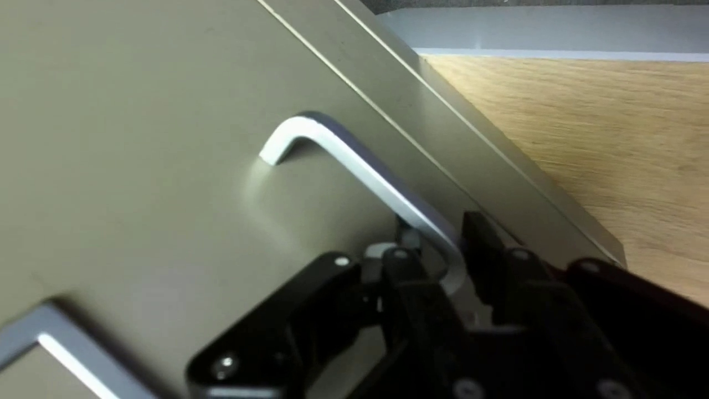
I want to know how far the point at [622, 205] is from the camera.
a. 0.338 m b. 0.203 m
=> a. 0.338 m
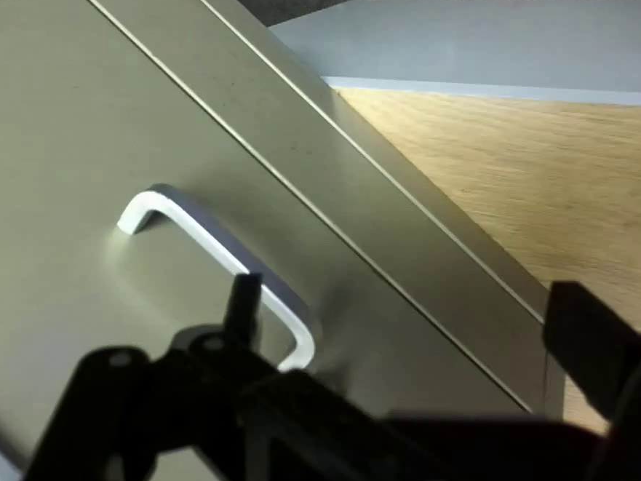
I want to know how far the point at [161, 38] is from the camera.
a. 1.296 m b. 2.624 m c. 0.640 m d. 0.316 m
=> d. 0.316 m
